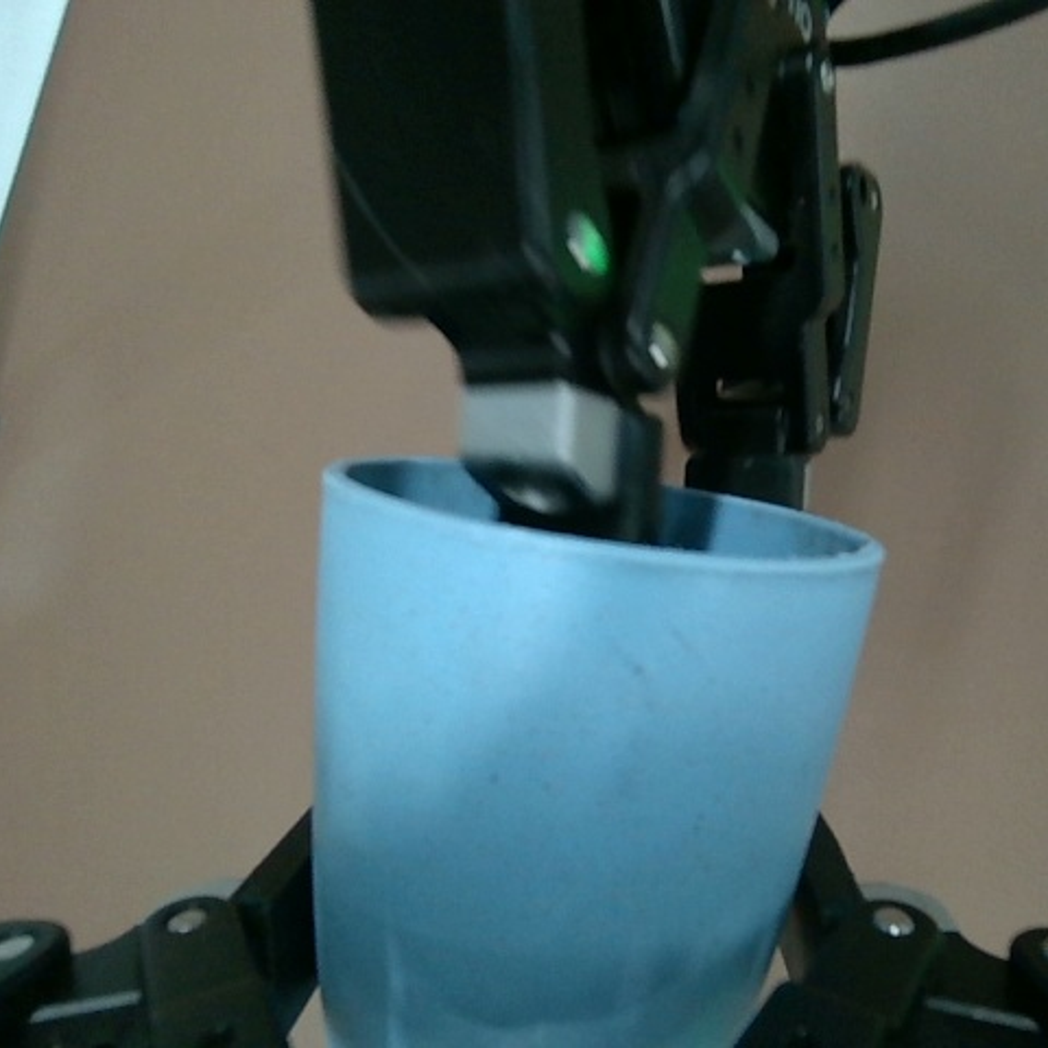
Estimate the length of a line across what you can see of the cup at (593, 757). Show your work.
True size ≈ 6.2 cm
Endpoints: (317, 751), (827, 763)
Size in pixels = √((827 − 317)² + (763 − 751)²) = 510 px
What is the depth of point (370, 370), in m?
0.53
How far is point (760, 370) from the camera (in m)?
0.21
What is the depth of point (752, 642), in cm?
8.7
